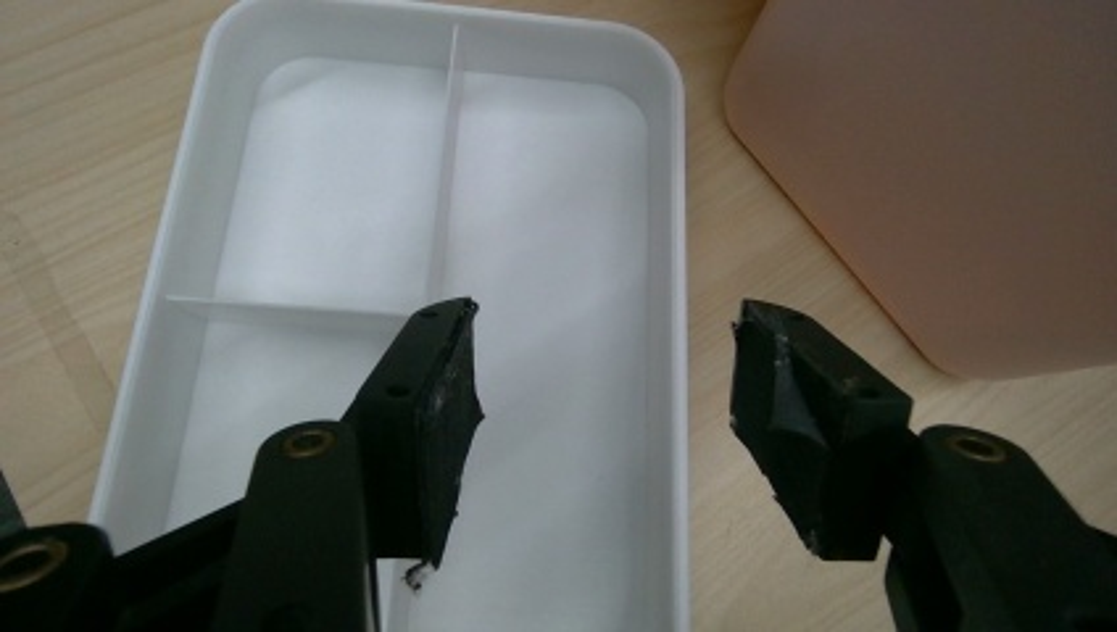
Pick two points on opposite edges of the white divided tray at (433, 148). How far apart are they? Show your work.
Physical span ≈ 16.0 cm
Edge pixels: (138, 317), (683, 317)
Span in the image = 683 − 138 = 545 px
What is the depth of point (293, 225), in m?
0.202
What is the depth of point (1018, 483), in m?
0.064
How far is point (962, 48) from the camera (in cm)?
13.3
